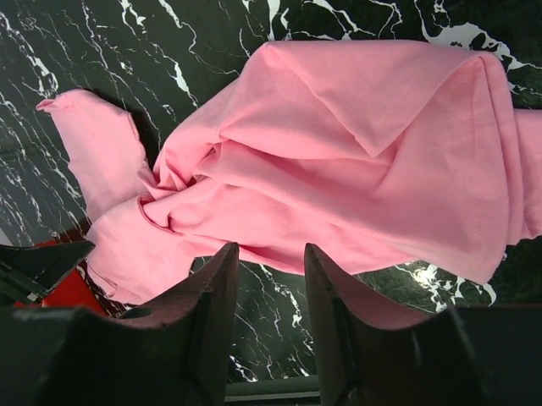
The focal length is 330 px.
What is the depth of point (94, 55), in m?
0.376
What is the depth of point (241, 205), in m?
0.315
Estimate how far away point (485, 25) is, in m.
0.194
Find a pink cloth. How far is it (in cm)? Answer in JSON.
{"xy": [383, 152], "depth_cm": 24.0}
